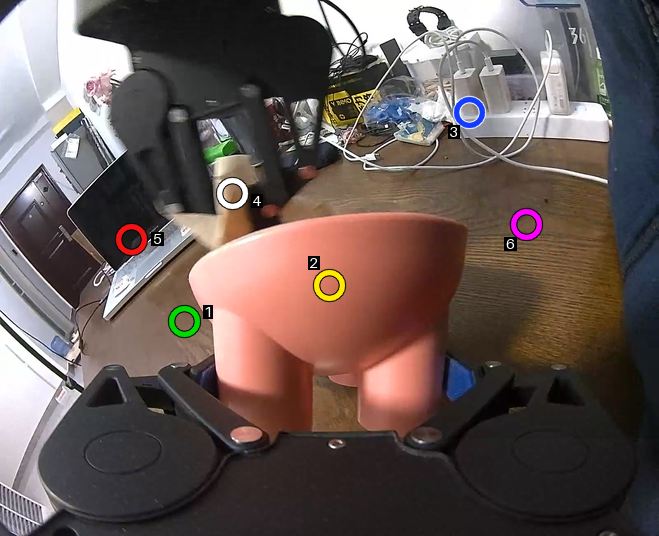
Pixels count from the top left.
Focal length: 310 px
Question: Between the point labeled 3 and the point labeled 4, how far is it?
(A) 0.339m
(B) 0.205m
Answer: (A)

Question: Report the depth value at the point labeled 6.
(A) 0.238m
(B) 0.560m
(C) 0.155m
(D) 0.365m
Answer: (A)

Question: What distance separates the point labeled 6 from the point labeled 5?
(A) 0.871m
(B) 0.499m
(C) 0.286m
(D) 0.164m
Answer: (A)

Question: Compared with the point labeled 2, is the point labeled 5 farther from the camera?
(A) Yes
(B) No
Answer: (A)

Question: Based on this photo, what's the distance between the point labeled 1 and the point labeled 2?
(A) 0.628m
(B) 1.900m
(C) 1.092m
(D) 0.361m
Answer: (D)

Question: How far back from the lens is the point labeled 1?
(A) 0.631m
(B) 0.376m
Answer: (B)

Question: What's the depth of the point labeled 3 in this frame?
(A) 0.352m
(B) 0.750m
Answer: (A)

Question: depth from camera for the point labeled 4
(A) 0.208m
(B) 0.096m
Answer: (A)

